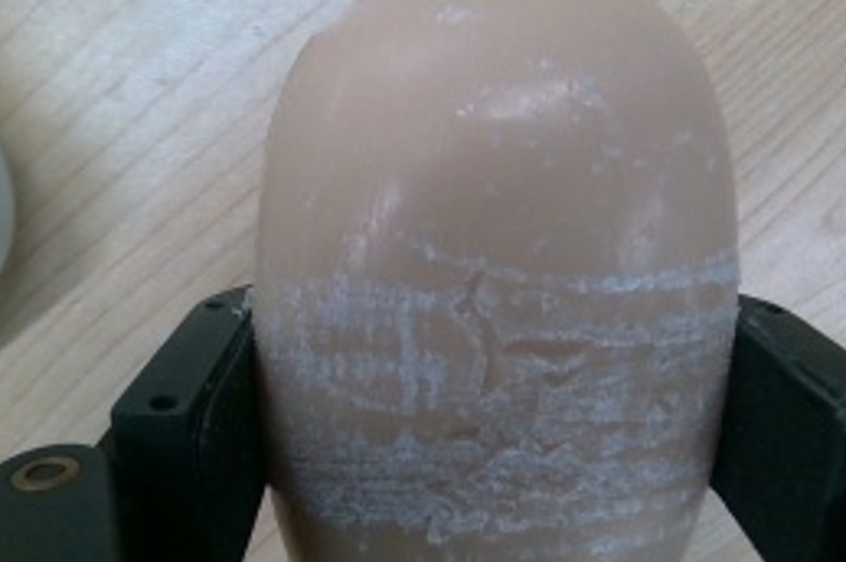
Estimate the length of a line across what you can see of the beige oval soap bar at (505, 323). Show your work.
Actual size ≈ 5.0 cm
Opposite edges: (253, 323), (733, 323)
Size in the image = 733 - 253 = 480 px
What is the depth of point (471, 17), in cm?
6.6
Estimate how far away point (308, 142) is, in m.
0.067
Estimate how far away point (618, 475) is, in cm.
7.1
